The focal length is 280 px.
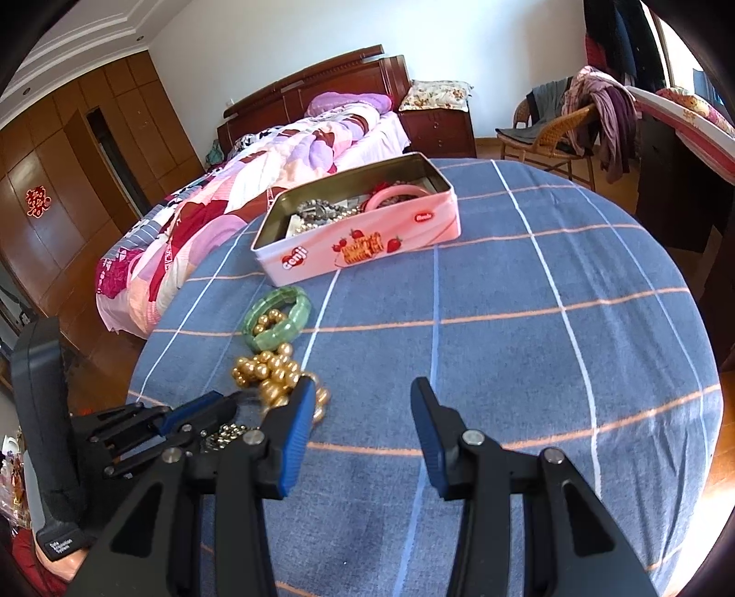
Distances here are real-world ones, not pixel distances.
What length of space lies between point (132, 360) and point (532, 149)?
2.441 m

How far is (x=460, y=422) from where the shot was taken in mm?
83

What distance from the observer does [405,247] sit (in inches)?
9.78

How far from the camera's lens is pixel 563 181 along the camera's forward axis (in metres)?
0.243

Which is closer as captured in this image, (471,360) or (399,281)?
(471,360)

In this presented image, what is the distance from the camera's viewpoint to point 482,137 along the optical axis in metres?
1.895

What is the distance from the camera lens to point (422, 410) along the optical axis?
3.79 inches

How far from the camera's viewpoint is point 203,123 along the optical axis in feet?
7.939

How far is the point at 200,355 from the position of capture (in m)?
0.238

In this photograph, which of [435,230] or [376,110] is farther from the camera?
[376,110]

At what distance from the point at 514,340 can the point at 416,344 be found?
0.210 feet

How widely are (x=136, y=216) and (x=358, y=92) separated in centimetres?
233.8

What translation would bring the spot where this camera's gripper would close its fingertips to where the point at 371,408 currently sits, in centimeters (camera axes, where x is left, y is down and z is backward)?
(-0.6, 1.9, -2.9)

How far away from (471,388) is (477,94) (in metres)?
2.512

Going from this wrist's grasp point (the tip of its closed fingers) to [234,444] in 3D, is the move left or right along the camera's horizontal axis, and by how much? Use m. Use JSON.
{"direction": "left", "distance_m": 0.037}

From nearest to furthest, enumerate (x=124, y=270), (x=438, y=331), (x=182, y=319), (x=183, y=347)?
(x=438, y=331) < (x=183, y=347) < (x=182, y=319) < (x=124, y=270)

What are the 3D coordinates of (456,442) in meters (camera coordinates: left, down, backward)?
(-0.029, 0.039, -0.075)

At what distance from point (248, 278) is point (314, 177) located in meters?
0.654

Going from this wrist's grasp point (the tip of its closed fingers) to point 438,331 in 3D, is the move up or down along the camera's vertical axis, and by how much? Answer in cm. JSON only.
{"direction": "up", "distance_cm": 2.4}

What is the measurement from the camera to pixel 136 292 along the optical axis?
2.597 feet

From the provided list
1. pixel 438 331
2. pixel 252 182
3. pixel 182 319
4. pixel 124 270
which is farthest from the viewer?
pixel 124 270

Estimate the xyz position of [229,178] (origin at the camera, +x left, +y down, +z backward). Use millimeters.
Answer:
(472, -491, -867)

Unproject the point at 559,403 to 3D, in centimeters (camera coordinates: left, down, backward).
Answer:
(-10.7, 4.8, -11.6)

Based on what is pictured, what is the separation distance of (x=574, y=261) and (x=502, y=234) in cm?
7.2

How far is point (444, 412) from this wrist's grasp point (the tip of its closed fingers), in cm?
4.9

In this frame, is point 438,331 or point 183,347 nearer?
point 438,331

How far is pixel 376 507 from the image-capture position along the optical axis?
11.5 cm
